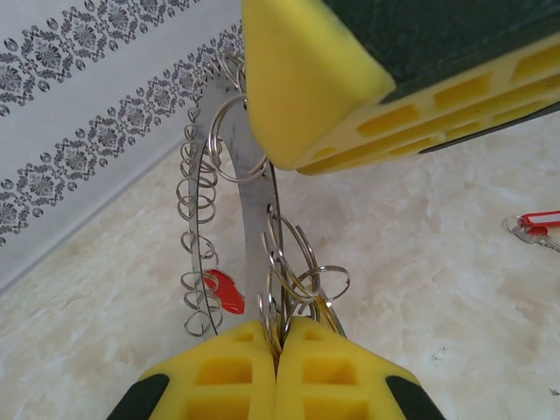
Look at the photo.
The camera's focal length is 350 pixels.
distance between the red-tagged key located at <535, 224> and the point at <447, 235>: 0.074 m.
range to the red-tagged key located at <535, 224>: 0.309 m.
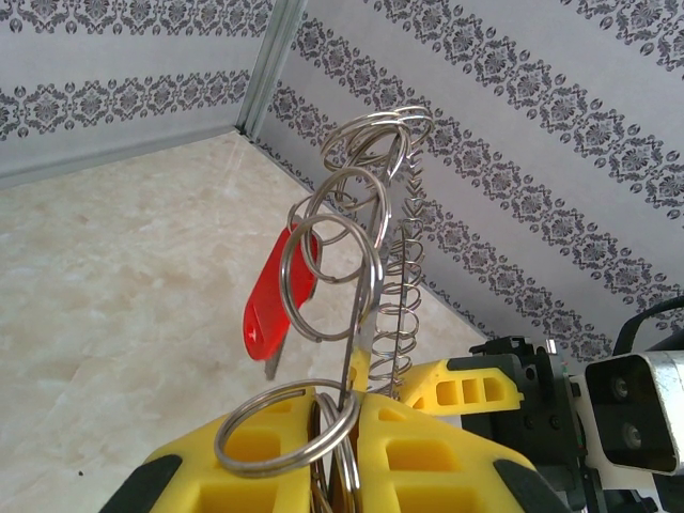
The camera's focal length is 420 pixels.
distance between the point at <430, 20> and the point at <19, 401>: 0.708 m.
range to the point at <19, 401>: 0.370 m.
